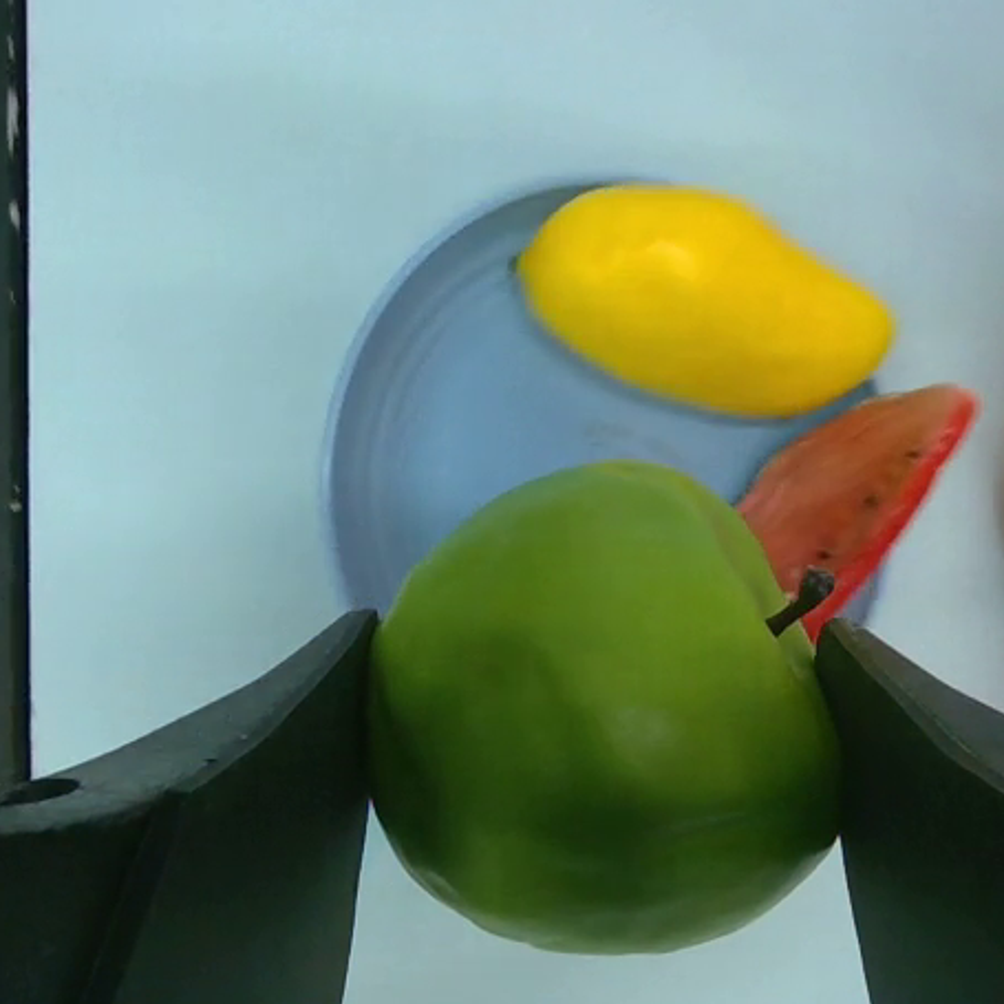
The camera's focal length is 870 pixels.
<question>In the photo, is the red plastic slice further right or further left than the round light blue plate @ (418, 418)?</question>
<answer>right</answer>
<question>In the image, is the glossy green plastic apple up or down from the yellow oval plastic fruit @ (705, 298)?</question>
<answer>down</answer>
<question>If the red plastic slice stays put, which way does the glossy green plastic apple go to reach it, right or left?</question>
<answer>right</answer>
